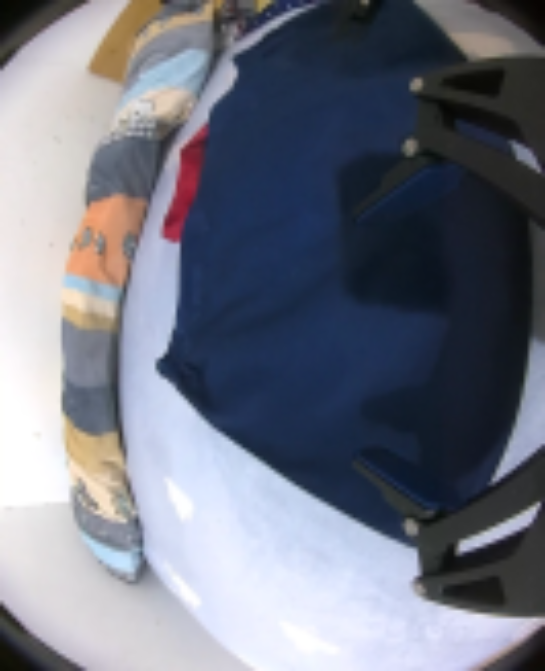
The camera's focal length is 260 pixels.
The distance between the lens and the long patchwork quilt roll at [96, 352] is 0.394 metres.
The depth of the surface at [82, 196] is 0.639 metres.
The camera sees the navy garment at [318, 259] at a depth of 0.159 metres.
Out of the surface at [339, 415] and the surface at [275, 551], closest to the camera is the surface at [339, 415].
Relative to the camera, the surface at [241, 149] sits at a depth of 0.207 metres.
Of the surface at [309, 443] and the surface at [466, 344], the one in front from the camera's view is the surface at [466, 344].
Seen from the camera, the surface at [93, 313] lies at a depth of 0.380 metres.
